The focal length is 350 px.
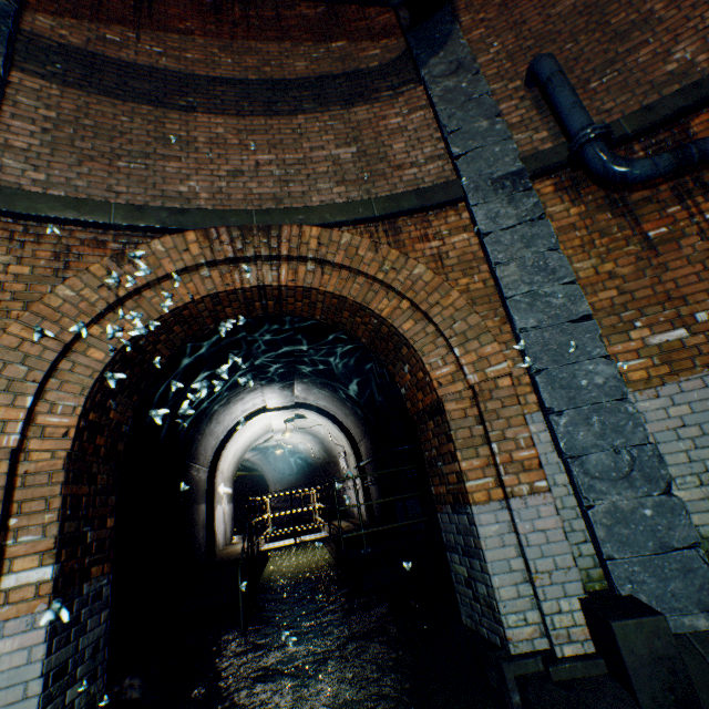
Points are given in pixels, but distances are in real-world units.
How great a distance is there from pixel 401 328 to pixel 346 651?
4.42 m

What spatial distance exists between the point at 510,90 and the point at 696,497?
15.9 ft

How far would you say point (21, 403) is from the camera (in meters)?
2.70

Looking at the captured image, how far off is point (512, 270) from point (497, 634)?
325cm

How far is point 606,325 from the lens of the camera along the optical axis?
3.38 meters

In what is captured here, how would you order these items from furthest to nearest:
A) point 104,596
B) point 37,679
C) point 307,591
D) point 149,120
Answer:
point 307,591 → point 149,120 → point 104,596 → point 37,679

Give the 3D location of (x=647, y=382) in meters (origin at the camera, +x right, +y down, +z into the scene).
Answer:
(2.61, 0.25, 3.15)

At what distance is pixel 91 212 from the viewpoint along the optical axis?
352 cm

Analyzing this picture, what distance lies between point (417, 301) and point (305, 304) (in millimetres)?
1378

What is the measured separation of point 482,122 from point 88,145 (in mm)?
4498

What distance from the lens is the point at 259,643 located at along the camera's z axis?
222 inches

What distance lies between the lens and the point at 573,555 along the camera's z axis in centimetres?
281

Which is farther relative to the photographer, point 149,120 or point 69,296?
point 149,120

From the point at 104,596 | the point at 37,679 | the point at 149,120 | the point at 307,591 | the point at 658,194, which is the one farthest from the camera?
the point at 307,591

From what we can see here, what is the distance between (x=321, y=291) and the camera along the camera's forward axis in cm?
397

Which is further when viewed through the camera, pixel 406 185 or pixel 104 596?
pixel 406 185

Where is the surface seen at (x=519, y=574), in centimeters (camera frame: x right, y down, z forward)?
(137, 183, 295)

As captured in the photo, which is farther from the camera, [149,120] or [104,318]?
[149,120]

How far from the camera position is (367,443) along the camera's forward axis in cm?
973

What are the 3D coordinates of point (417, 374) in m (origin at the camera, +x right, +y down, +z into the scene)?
(0.68, 0.22, 3.85)

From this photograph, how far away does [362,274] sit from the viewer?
3898 mm

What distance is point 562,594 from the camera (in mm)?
2736

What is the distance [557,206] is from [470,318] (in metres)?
1.68
